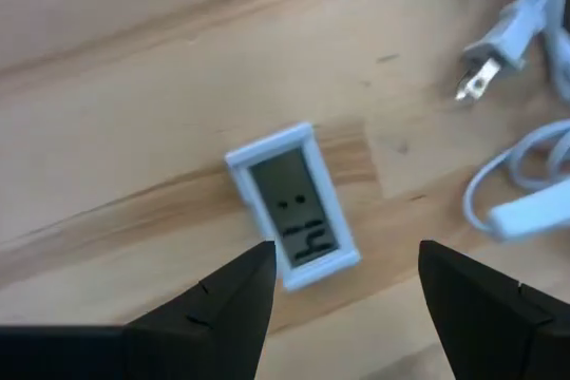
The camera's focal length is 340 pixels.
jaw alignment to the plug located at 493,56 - 59 mm right, 60 mm up
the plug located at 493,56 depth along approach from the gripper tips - 49 mm
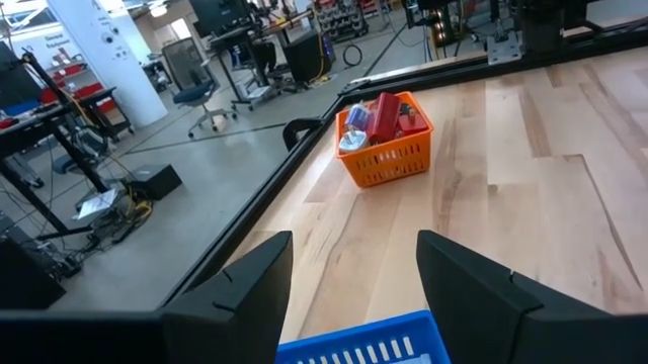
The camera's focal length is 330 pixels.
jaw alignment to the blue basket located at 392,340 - 27 mm right, 90 mm down
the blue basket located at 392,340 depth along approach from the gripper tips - 47 mm
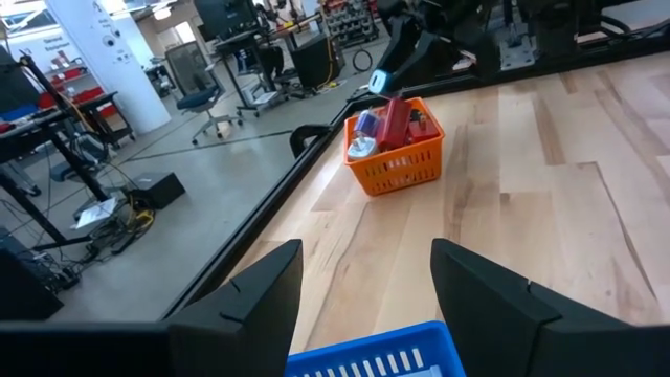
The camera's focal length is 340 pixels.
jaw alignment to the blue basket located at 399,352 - 23 mm right, 91 mm down
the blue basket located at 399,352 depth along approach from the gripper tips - 48 mm
